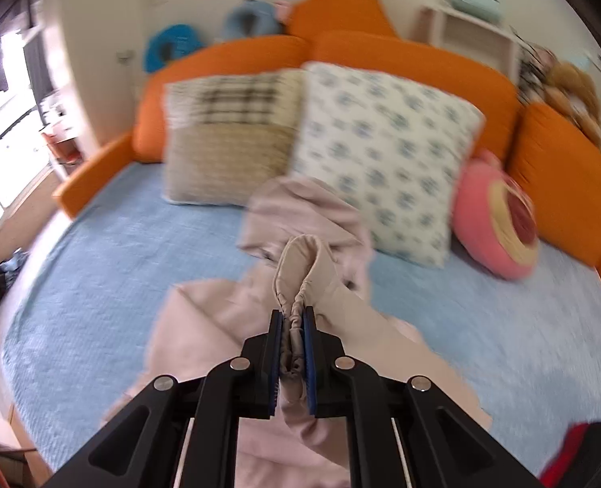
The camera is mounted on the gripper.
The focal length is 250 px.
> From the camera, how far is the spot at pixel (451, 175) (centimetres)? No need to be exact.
42 cm
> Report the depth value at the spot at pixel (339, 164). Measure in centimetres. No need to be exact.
46 cm
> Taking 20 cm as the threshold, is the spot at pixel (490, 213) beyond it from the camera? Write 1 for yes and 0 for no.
1
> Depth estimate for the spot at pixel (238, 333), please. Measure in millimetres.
392 mm
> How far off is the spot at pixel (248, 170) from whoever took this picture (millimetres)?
541 mm
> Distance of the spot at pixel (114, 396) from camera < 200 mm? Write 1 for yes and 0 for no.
0
